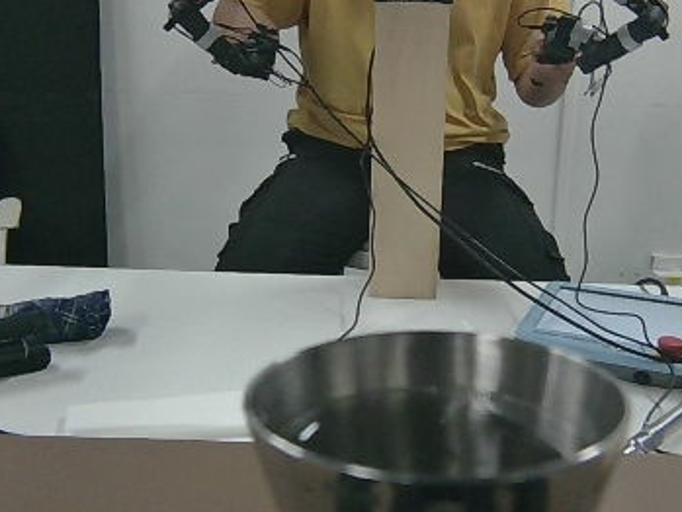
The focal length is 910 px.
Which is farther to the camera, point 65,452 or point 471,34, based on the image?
point 471,34

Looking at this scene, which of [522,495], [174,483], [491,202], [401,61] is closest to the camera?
[522,495]

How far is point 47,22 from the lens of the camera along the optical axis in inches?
87.86

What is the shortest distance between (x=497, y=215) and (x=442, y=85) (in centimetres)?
38.7

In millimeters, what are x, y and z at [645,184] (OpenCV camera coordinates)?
(857, -201, 2539)

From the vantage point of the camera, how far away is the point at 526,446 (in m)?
0.130

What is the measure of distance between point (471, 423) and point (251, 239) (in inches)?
54.17

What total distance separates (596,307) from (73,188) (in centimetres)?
159.2

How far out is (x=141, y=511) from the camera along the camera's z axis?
1.834 feet

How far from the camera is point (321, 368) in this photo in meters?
0.134

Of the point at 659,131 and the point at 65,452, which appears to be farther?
the point at 659,131

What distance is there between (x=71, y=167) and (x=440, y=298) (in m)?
1.393

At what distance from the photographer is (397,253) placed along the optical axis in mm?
1228

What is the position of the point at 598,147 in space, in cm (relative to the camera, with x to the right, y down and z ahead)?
(71.7, -30.2, 250.9)

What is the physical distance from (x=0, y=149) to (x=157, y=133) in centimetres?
40.1

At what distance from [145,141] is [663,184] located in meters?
1.444

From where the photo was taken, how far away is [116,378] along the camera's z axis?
98.2 cm

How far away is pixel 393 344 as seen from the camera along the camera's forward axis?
0.140 meters

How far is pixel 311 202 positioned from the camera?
151.6cm

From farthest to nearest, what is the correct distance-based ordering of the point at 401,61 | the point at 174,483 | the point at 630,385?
the point at 401,61 > the point at 630,385 > the point at 174,483

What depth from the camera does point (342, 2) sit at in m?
1.550

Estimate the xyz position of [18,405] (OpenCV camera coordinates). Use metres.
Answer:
(-0.321, 0.149, 0.916)

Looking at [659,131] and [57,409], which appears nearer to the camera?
[57,409]
